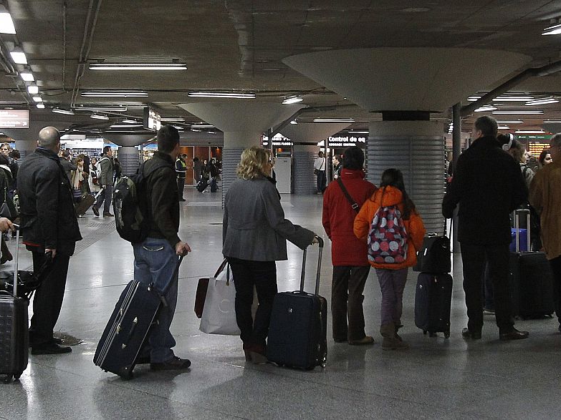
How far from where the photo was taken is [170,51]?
1334 cm

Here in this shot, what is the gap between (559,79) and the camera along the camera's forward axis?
1821cm

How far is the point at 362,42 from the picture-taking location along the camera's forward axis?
11.9 meters

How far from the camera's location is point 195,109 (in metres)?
24.9

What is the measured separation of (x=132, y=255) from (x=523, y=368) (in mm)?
7946

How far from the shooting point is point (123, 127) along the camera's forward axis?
4997cm

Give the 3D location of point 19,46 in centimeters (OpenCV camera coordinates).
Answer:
(-367, -230, 1250)

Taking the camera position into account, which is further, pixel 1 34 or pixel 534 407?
pixel 1 34

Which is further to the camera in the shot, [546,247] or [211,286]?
[546,247]

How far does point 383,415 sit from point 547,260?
3.19 meters

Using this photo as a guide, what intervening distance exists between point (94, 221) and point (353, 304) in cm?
1518

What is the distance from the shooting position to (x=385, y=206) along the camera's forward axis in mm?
6068

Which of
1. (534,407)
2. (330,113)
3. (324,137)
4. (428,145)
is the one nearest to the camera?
(534,407)

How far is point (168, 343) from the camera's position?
5491mm

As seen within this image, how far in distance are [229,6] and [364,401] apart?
5410 millimetres

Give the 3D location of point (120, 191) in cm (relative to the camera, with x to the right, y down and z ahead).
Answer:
(-99, -11, 551)

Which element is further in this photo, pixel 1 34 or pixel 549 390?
pixel 1 34

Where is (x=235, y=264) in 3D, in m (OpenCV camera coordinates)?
(-0.28, 0.34, 5.60)

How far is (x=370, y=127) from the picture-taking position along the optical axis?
14134 millimetres

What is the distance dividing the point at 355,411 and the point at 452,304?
3844 mm

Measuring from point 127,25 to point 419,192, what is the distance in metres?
5.42

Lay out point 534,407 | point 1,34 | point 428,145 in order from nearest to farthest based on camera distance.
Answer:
1. point 534,407
2. point 1,34
3. point 428,145

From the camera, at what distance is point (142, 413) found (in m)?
4.53
